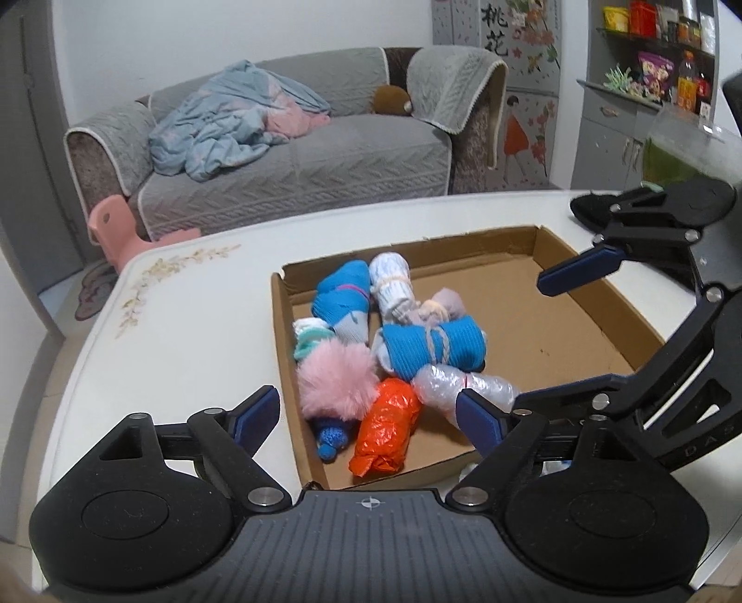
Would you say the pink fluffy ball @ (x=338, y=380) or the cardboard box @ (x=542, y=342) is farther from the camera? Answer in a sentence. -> Comparing how far the pink fluffy ball @ (x=338, y=380) and the cardboard box @ (x=542, y=342) are from the camera, the farther is the cardboard box.
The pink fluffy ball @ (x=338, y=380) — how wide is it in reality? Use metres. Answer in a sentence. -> From the image, the width of the pink fluffy ball @ (x=338, y=380) is estimated at 0.057 m.
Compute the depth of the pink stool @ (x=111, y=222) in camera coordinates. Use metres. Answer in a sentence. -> In this image, the depth of the pink stool @ (x=111, y=222) is roughly 0.833 m.
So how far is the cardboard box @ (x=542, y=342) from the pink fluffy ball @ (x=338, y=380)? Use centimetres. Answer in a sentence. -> The straight-line distance between the cardboard box @ (x=542, y=342) and the pink fluffy ball @ (x=338, y=380) is 20.6 cm.
